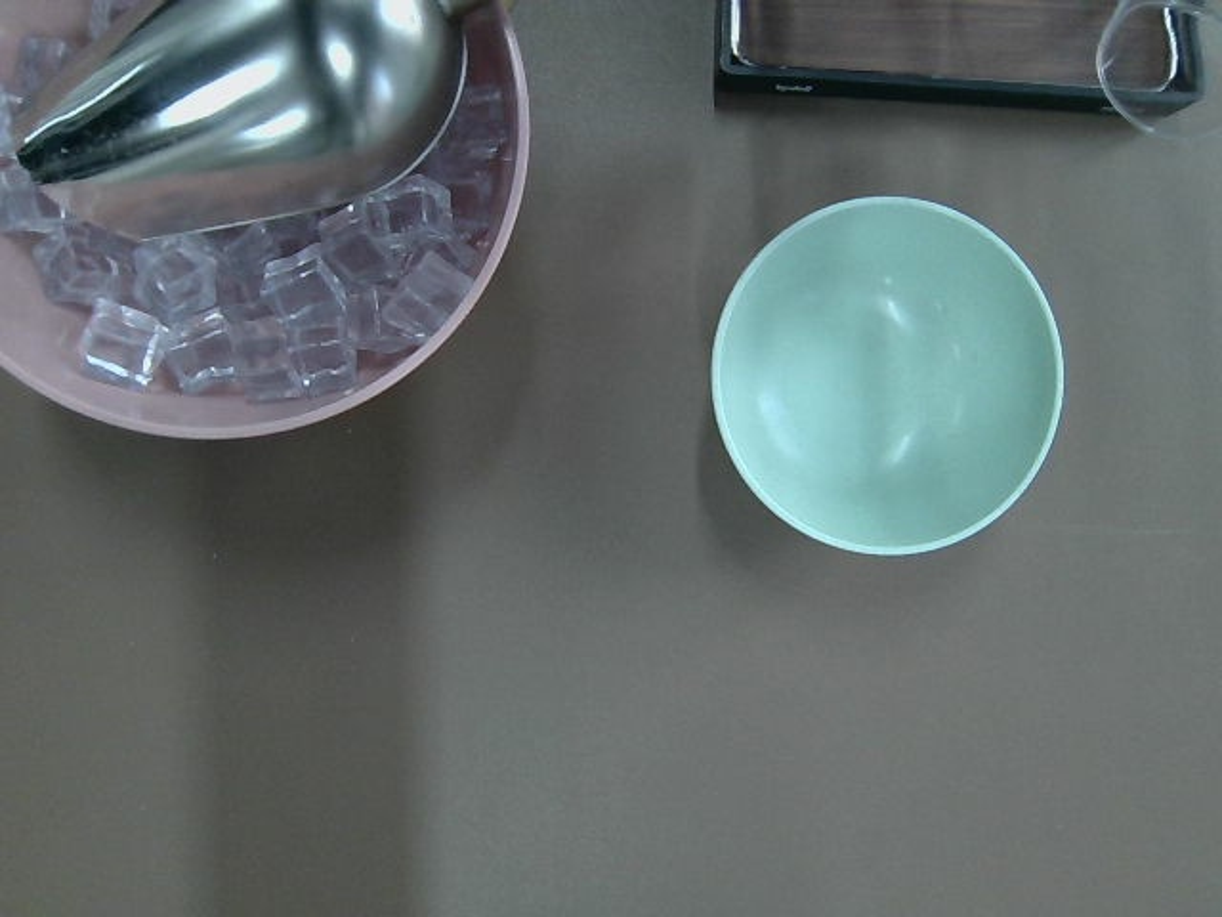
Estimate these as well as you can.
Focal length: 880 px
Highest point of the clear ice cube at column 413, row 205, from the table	2.8 in
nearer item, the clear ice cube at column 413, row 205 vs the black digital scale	The clear ice cube
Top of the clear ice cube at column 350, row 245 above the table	2.8 in
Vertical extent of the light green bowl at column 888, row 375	2.1 in
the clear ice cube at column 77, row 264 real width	1.4 in
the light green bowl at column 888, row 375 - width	5.3 in
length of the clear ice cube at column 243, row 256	1.0 in
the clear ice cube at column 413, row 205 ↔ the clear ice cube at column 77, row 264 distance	4.8 in
